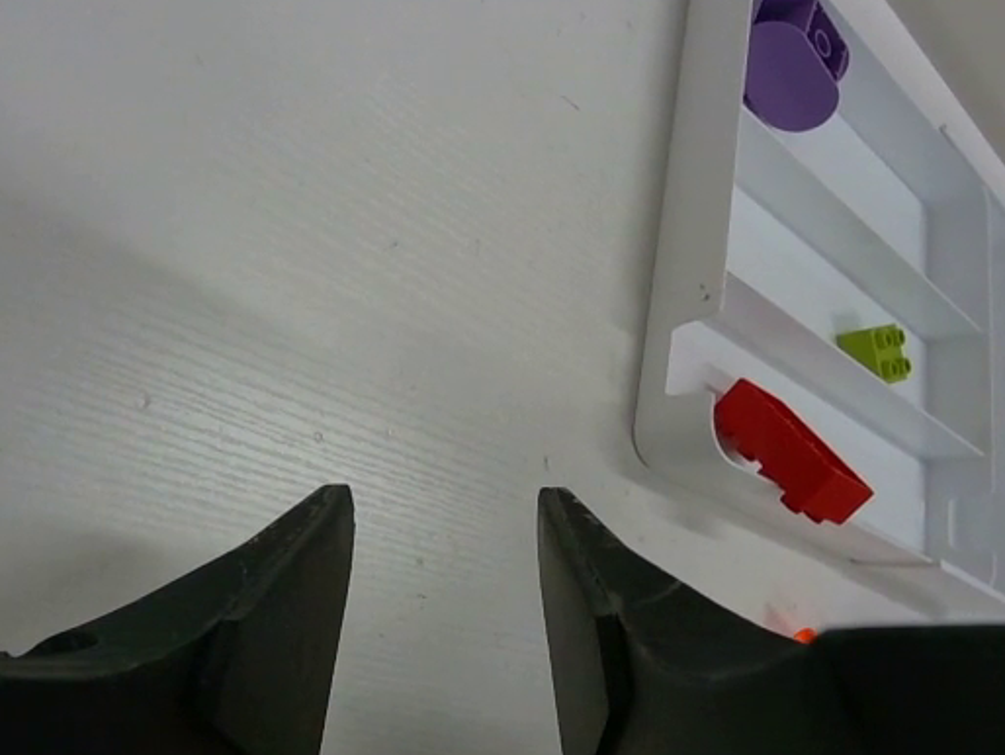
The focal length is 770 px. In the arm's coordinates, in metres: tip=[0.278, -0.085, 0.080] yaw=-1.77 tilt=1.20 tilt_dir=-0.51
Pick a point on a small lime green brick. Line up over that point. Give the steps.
Small lime green brick: at (874, 345)
Spot straight below the gripper: (288, 525)
Gap right in the image ≈ 0.310 m
Gap up in the image ≈ 0.103 m
Image right, in the arm's axes = (cos(yaw), sin(yaw)) = (cos(-1.77), sin(-1.77)) = (-0.198, -0.980)
Image up, in the arm's axes = (-sin(yaw), cos(yaw)) = (0.980, -0.198)
Move = gap right * image right + gap up * image up = 0.310 * (-0.198, -0.980) + 0.103 * (0.980, -0.198) = (0.040, -0.324) m
New position = tip + move = (0.278, -0.085) + (0.040, -0.324) = (0.318, -0.409) m
Distance to move = sqrt(0.040^2 + (-0.324)^2) = 0.326 m
Lined up to begin with (within 0.02 m)? 0.326 >= 0.02, so no
